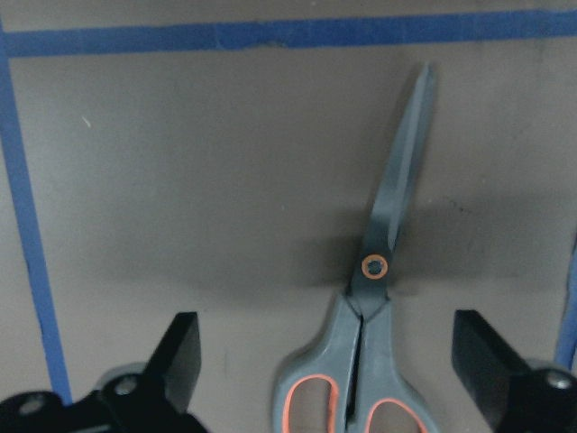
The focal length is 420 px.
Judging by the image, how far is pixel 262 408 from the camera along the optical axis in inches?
8.74

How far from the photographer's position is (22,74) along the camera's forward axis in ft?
0.602

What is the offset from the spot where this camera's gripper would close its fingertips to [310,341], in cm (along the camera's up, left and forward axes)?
(-2.4, 0.4, 5.1)

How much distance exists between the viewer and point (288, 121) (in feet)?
0.594

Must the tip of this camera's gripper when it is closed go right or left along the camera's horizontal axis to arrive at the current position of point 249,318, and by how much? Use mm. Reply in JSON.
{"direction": "left", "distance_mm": 34}

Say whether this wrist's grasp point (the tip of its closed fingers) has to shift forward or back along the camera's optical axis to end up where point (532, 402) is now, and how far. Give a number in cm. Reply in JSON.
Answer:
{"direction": "back", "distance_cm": 7.1}

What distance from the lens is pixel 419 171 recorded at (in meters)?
0.182

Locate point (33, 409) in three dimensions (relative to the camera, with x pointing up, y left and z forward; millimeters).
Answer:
(-41, 56, 90)

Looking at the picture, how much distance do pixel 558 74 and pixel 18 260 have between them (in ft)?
0.850

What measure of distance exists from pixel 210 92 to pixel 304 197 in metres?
0.061

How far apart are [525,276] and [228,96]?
0.154 metres

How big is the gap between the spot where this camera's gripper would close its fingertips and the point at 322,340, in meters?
0.053

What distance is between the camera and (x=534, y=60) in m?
0.167

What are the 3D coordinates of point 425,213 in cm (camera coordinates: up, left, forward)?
(0.1, -5.7, 18.7)

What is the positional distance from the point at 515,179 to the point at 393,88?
0.214ft

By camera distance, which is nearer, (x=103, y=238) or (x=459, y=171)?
(x=459, y=171)

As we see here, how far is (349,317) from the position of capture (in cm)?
20.0

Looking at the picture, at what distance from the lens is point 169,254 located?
203 mm

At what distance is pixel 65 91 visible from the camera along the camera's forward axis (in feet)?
0.606

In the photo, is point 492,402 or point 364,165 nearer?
point 492,402

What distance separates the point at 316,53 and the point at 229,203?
7.5 centimetres

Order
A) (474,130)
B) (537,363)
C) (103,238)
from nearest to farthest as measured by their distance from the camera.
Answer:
(537,363), (474,130), (103,238)

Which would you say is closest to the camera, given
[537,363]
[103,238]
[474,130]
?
[537,363]

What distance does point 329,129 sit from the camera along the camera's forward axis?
0.181m

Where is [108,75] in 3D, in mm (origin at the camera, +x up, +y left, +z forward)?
(60, 80, 181)

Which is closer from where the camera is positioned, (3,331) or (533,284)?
(533,284)
